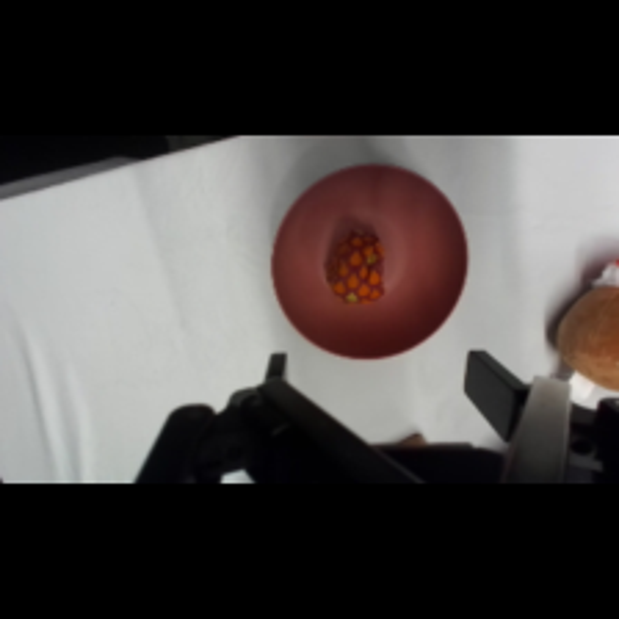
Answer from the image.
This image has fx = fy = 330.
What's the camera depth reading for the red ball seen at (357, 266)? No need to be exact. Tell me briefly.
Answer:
12 inches from the camera.
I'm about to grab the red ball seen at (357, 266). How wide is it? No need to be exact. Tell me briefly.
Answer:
Roughly 2 inches.
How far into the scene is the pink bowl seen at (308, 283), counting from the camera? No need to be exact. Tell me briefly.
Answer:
14 inches.
